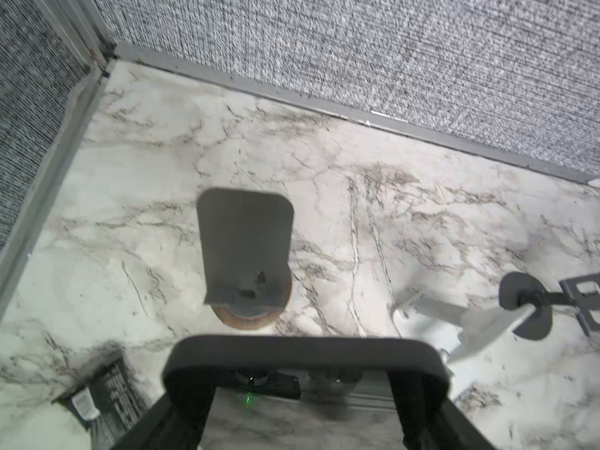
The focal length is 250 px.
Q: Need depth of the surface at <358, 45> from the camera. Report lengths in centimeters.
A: About 32.8 centimeters
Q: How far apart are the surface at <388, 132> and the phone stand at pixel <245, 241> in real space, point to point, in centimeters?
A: About 29.4 centimeters
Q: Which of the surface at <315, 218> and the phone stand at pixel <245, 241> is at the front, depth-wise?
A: The phone stand at pixel <245, 241>
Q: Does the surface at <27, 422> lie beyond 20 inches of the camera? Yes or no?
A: No
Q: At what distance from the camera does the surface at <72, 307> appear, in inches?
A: About 9.9 inches
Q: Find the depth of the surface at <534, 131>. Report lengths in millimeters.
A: About 396 millimeters
